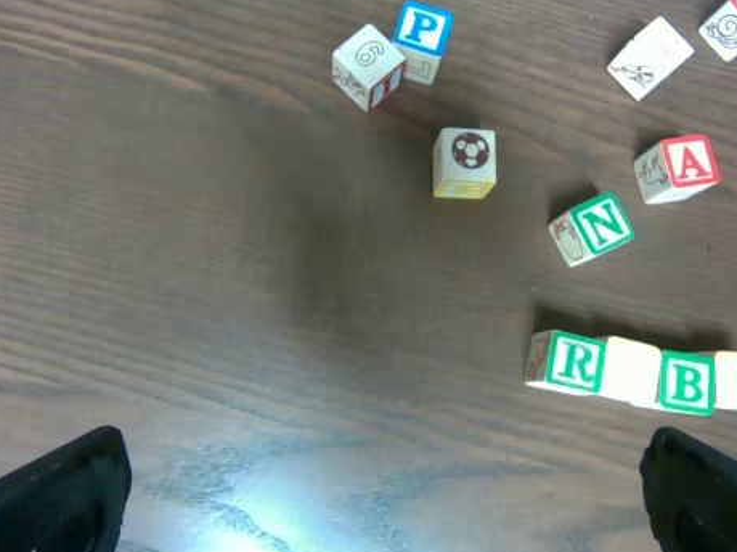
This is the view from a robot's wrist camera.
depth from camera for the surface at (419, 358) 29.1 cm
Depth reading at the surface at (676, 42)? 30.2 cm
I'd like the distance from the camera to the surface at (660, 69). 30.2 cm
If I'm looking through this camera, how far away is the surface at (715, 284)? 30.9 cm
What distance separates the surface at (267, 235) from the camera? 29.8 cm
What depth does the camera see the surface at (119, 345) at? 28.2 cm
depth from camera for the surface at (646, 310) 30.4 cm
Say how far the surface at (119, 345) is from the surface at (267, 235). 9.9 cm
